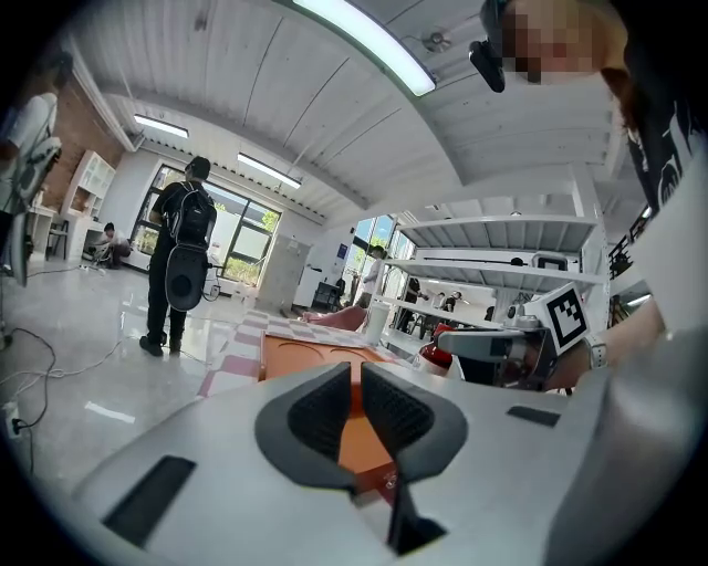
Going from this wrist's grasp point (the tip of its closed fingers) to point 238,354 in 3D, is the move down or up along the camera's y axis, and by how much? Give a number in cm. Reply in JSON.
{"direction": "down", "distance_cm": 10.1}

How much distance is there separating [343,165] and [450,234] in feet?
6.515

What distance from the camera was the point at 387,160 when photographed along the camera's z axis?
2047 millimetres

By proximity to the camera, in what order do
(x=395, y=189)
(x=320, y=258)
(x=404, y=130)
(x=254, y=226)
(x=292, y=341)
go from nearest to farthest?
(x=292, y=341)
(x=404, y=130)
(x=395, y=189)
(x=254, y=226)
(x=320, y=258)

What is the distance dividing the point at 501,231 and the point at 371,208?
8.268 feet

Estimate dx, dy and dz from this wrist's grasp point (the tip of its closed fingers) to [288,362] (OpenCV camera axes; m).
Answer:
(-0.109, 0.068, 0.121)

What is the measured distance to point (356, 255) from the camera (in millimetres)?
5734

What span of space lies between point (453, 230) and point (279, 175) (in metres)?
2.719

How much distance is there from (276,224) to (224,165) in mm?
1988

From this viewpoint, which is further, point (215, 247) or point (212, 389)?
point (215, 247)

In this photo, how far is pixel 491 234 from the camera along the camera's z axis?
1317 mm

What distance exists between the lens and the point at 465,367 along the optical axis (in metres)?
0.181

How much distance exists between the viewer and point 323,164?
2432 mm

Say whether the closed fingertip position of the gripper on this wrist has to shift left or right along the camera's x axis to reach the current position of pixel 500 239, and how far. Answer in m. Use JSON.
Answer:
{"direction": "right", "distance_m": 1.439}

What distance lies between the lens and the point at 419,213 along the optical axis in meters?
6.650

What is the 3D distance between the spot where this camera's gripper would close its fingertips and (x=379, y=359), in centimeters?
25.7

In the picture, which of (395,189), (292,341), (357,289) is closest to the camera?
(292,341)

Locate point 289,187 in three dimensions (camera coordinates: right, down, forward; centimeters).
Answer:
(-151.4, -222.1, 344.0)

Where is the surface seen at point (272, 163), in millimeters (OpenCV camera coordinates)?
(-1569, -2304, 2622)

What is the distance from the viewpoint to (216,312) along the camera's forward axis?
233.2 cm

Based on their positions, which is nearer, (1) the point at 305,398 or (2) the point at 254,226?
(1) the point at 305,398

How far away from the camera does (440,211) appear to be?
6157 mm

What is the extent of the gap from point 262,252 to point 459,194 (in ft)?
14.678

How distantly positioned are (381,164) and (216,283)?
398.7cm

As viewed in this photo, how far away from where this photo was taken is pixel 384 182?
255.7cm

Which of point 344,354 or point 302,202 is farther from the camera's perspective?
point 302,202

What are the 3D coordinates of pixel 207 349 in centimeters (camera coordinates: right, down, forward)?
(-148.5, 68.3, 129.8)
